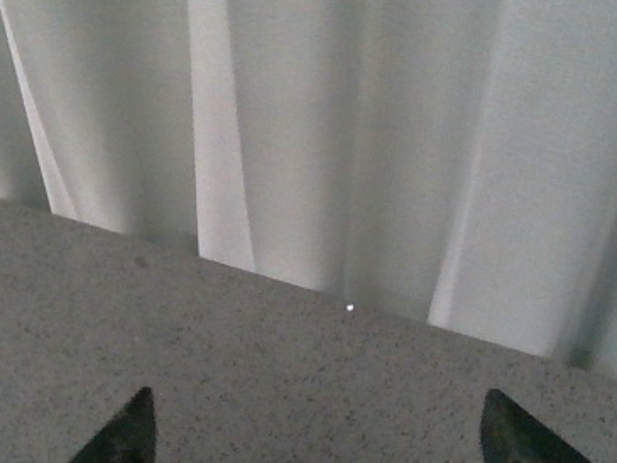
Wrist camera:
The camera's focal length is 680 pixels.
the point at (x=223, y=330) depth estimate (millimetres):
479
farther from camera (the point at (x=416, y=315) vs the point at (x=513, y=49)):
point at (x=416, y=315)
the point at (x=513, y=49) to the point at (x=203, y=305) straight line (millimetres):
277
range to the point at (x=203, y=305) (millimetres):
500
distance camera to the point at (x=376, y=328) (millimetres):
486
